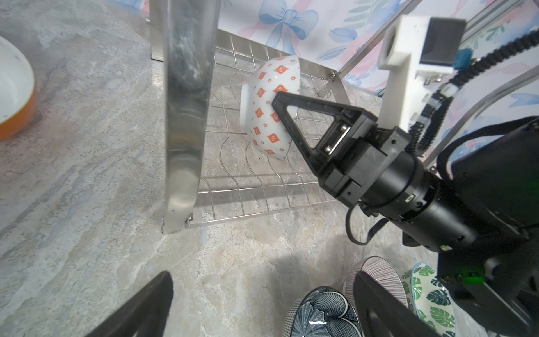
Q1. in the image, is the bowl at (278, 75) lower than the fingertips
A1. Nope.

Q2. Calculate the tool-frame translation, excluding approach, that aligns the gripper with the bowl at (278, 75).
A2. Aligning the claw with the bowl at (278, 75) in the gripper's frame takes 1.5 centimetres right and 8.5 centimetres up.

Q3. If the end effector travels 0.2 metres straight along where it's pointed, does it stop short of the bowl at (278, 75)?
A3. Nope

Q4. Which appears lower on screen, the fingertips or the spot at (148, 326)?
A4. In the frame, the spot at (148, 326) appears lower than the fingertips.

